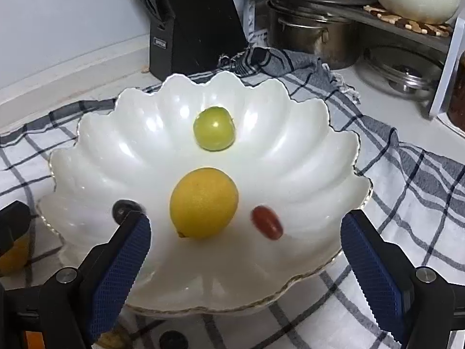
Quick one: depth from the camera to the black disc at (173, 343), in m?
From the lens, the black disc at (173, 343) is about 0.169m away.

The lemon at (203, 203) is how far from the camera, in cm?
The lemon at (203, 203) appears at a camera distance of 22.4cm.

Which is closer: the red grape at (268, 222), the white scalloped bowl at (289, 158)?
For the red grape at (268, 222) versus the white scalloped bowl at (289, 158), closer to the camera is the red grape.

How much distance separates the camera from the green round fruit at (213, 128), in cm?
Seen from the camera, the green round fruit at (213, 128) lies at a depth of 31.9cm.

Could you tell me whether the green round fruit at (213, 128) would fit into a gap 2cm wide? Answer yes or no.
No.

